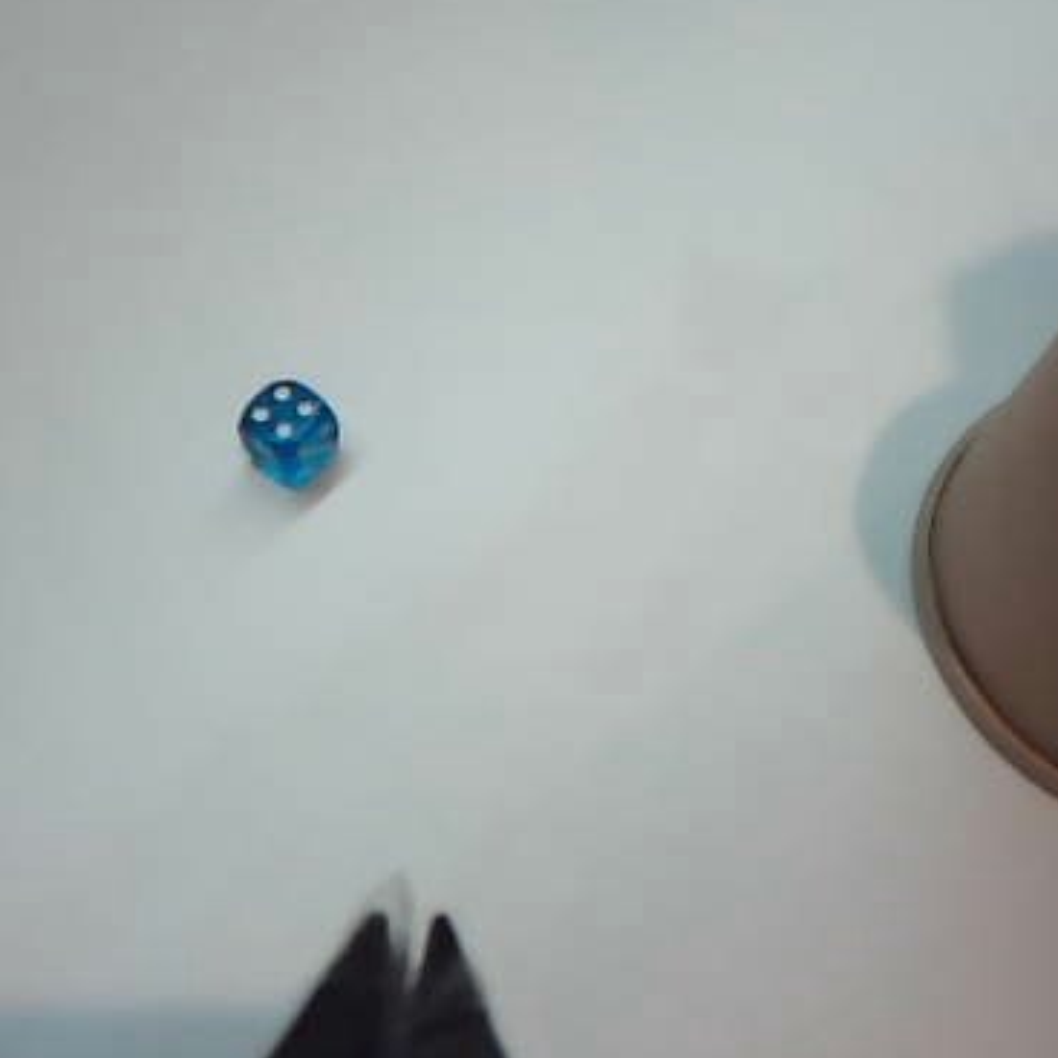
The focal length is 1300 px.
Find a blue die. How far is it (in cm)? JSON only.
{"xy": [289, 425], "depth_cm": 19.9}
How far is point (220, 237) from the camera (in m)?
0.235
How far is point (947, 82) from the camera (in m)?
0.255
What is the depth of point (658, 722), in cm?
18.6
